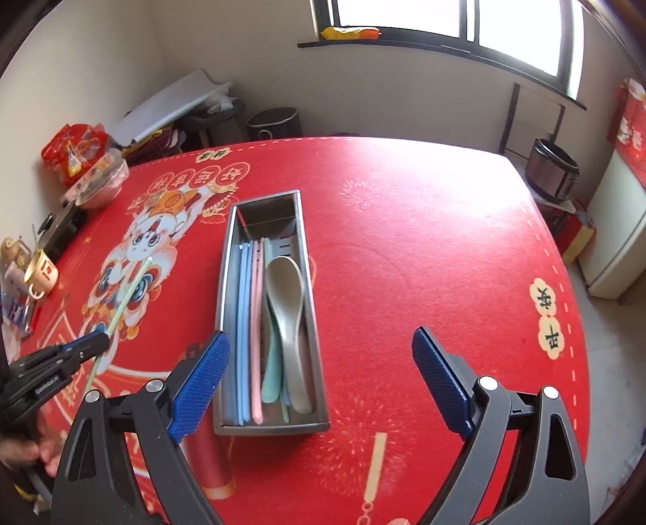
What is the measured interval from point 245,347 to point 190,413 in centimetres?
17.6

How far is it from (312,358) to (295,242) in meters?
0.169

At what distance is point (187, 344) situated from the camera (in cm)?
25.3

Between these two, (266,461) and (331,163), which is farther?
(331,163)

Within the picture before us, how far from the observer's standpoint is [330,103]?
3.297 feet

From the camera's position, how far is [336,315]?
0.257 metres

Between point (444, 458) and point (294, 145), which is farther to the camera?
point (294, 145)

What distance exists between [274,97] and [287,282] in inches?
46.26

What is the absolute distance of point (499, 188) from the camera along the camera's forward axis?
1.146 feet

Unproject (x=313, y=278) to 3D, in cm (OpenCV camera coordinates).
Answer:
(-0.5, 1.1, 28.8)

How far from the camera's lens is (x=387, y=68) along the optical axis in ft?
2.649

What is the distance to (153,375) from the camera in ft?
0.755

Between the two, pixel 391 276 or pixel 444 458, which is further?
pixel 391 276

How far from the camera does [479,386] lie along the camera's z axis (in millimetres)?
65

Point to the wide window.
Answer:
(444, 20)

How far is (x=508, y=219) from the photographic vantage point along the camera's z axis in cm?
30.6

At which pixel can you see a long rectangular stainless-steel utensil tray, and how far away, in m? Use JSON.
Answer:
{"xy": [226, 258], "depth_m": 0.267}

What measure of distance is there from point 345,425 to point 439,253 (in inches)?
8.87

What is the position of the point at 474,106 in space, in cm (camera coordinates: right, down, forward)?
(74.6, -77.6, 82.7)
